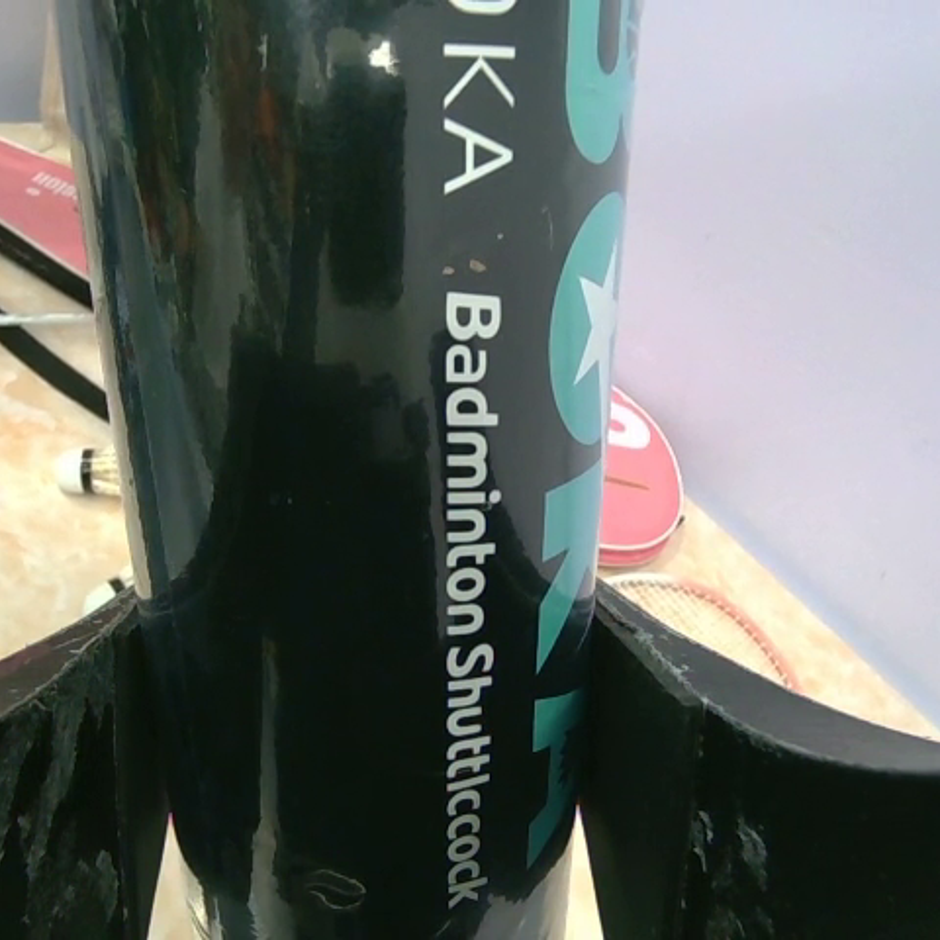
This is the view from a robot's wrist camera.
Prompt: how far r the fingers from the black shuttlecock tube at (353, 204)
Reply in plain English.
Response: The black shuttlecock tube lies roughly 9.1 centimeters from the fingertips.

